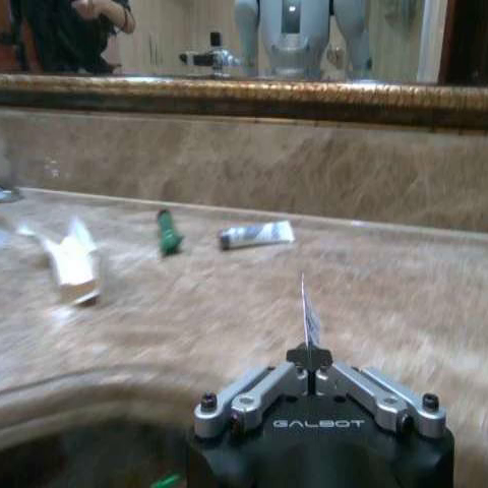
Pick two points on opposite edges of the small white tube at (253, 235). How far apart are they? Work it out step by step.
Physical size ~ 11.5 cm
Edges: (220, 239), (292, 231)
Size in the image = sqrt((292 - 220)**2 + (239 - 231)**2) = 72 px
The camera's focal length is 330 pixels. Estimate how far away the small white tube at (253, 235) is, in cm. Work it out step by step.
Distance from the camera = focal length * physical size / size in the image = 330 * 11.5 / 72 = 52.7 cm
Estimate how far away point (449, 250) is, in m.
0.51
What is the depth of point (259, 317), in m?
0.35
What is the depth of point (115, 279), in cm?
41.1
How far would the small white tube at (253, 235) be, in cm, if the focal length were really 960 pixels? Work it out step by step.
Distance from the camera = focal length * physical size / size in the image = 960 * 11.5 / 72 = 153.3 cm
